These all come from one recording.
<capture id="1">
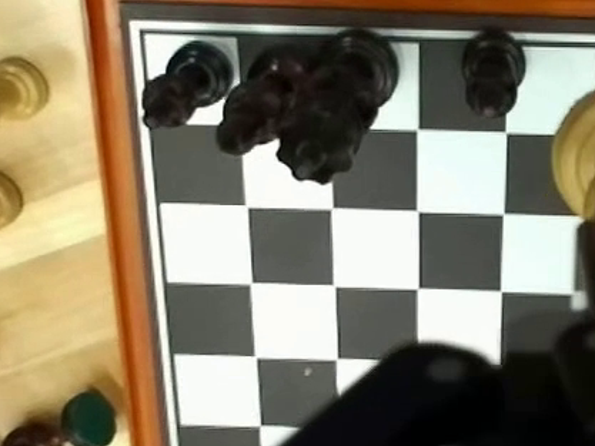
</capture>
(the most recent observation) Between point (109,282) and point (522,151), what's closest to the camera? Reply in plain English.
It looks like point (522,151) is nearer.

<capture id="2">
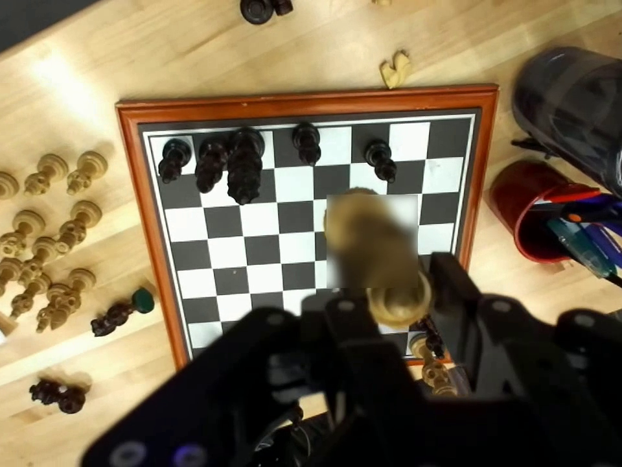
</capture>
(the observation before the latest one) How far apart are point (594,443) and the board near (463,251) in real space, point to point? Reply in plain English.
The distance is about 385 millimeters.

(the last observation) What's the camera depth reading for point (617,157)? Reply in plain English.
It's roughly 341 millimeters from the lens.

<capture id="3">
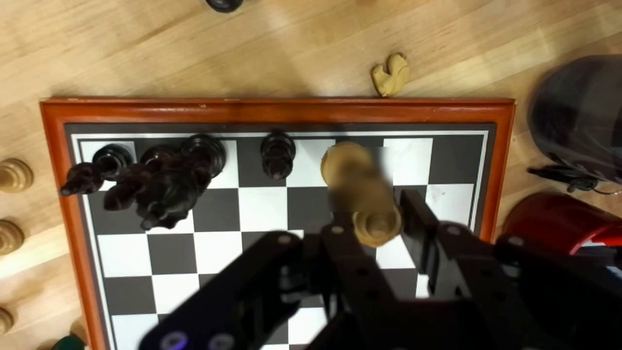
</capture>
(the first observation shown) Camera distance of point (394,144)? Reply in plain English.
I'd say 467 millimeters.

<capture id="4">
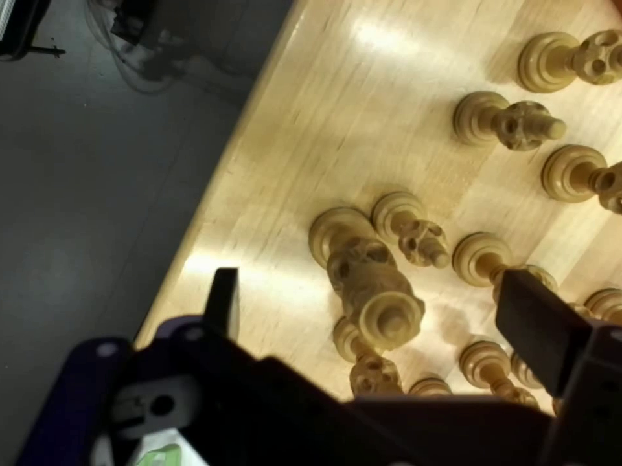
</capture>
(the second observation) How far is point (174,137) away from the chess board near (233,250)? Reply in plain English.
Somewhere around 138 millimeters.

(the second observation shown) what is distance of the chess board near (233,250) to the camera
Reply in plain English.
The chess board near (233,250) sits about 531 millimeters away.

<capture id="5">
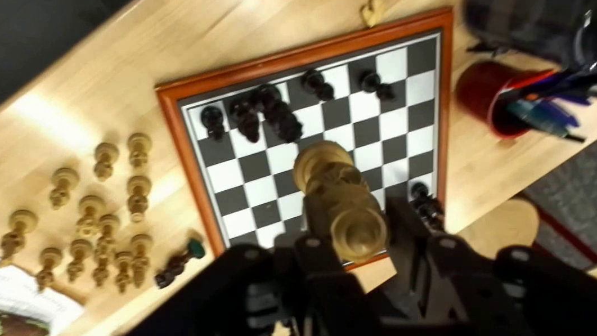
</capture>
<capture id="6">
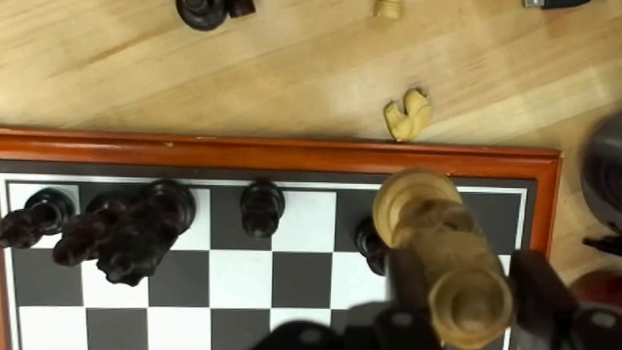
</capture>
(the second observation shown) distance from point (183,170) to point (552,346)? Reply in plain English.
roughly 429 millimeters

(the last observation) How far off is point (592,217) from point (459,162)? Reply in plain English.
That's roughly 112 millimeters.

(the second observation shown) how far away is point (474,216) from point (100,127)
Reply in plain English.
Somewhere around 409 millimeters.

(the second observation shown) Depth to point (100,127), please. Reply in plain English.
The depth is 475 millimeters.

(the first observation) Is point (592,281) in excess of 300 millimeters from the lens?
nope

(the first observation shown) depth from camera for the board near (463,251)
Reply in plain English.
479 millimeters, roughly.

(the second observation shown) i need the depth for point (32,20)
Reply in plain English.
Somewhere near 1347 millimeters.

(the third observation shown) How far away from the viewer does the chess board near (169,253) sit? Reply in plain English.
The camera is 303 millimeters from the chess board near (169,253).

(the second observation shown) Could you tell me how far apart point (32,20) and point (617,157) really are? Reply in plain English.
approx 1527 millimeters

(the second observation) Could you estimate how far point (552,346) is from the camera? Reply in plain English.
I'd estimate 102 millimeters.

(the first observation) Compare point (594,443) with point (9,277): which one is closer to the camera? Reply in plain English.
The closer one is point (594,443).

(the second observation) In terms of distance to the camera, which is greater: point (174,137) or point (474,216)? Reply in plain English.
Point (474,216) is further away.

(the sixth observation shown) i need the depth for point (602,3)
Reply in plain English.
Point (602,3) sits about 398 millimeters away.

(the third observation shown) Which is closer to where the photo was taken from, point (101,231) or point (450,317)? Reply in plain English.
Point (450,317), by the look of it.

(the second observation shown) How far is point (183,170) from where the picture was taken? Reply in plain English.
I'd say 481 millimeters.

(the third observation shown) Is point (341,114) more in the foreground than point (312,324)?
yep

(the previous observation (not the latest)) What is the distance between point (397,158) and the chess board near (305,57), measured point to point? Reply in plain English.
Roughly 204 millimeters.

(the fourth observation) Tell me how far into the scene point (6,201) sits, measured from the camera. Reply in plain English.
Approximately 1263 millimeters.

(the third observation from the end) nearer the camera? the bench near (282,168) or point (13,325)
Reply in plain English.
The bench near (282,168), I think.

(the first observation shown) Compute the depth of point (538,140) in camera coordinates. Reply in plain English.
Roughly 452 millimeters from the viewpoint.

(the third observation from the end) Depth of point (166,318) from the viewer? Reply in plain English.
About 272 millimeters from the camera.

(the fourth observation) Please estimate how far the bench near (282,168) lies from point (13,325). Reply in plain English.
It comes to 1475 millimeters.

